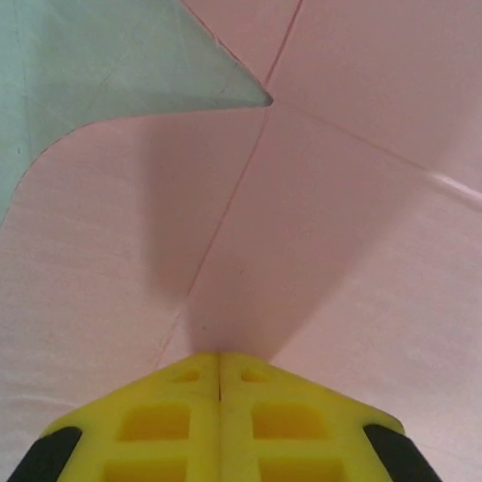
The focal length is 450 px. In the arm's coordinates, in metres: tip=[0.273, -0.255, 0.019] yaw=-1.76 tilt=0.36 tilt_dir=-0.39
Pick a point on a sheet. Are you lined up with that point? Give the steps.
Sheet: pixel (372, 218)
Spot straight below the gripper: (219, 373)
Offset right in the picture ~ 0.031 m
Offset up in the picture ~ 0.032 m
Picture right, in the arm's axes = (cos(yaw), sin(yaw)) = (cos(-1.76), sin(-1.76)) = (-0.188, -0.982)
Picture up, in the arm's axes = (-sin(yaw), cos(yaw)) = (0.982, -0.188)
Move = offset right * picture right + offset up * picture up = 0.031 * (-0.188, -0.982) + 0.032 * (0.982, -0.188) = (0.026, -0.036) m
Goal = tip + move = (0.273, -0.255) + (0.026, -0.036) = (0.299, -0.291) m
Length of the move = sqrt(0.026**2 + (-0.036)**2) = 0.044 m
Lined up (within 0.02 m)? 0.044 >= 0.02, so no
